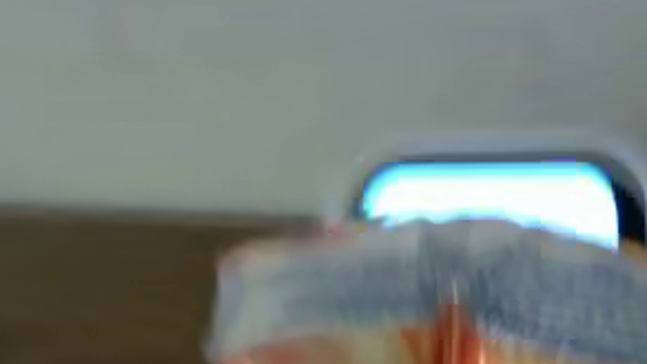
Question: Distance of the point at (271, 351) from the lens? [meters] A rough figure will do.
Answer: About 0.07 m.

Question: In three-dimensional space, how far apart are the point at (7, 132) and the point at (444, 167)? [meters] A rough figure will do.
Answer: Approximately 0.24 m.

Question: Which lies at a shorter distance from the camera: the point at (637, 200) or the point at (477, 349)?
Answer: The point at (477, 349) is closer.

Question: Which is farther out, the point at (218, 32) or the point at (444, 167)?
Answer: Looks like the point at (218, 32).

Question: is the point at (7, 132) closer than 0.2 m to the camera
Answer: no

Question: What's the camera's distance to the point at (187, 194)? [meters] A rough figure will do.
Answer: That's 0.34 m.

